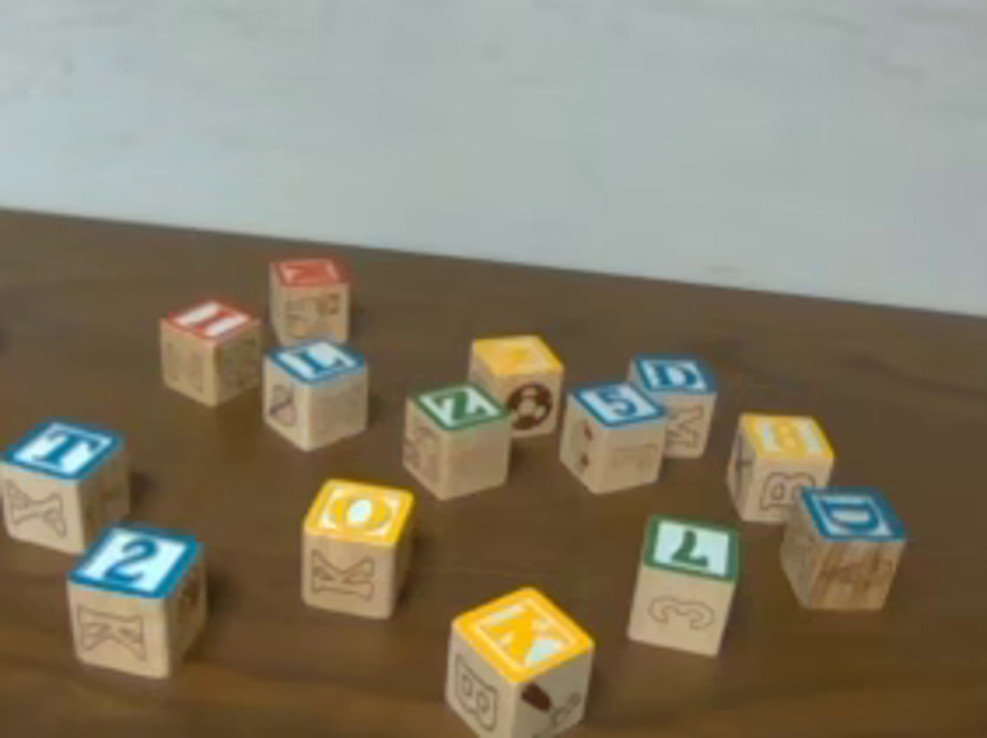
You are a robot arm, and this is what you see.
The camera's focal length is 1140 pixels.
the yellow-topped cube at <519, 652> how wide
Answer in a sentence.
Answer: A grasp on the yellow-topped cube at <519, 652> requires a jaw opening of about 4.4 centimetres.
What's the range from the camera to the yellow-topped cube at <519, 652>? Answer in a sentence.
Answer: The yellow-topped cube at <519, 652> lies at roughly 31.0 centimetres from the camera.
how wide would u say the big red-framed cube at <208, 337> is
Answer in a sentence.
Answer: The big red-framed cube at <208, 337> measures 3.9 centimetres across.
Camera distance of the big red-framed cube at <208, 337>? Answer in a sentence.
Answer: The camera sees the big red-framed cube at <208, 337> at a depth of 44.8 centimetres.
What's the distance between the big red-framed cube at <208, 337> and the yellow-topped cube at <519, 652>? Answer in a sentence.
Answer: The yellow-topped cube at <519, 652> lies at a distance from the big red-framed cube at <208, 337> of about 20.9 centimetres.
